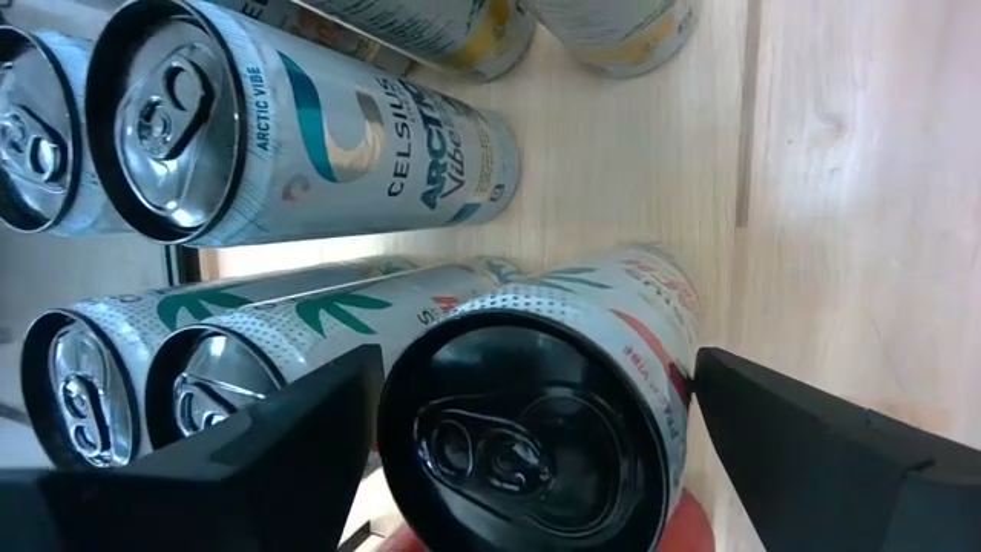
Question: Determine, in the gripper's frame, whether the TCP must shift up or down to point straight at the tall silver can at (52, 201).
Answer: The gripper should go up.

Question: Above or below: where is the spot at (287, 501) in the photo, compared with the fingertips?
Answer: In the photo, the spot at (287, 501) is below the fingertips.

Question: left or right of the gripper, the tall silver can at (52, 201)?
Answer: Looks like left.

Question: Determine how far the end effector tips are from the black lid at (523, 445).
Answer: The gap is 26 mm.

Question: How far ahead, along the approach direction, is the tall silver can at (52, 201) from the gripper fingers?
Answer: 37 mm ahead.

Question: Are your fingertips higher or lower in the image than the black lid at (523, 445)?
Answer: In the image, the fingertips appear higher than the black lid at (523, 445).

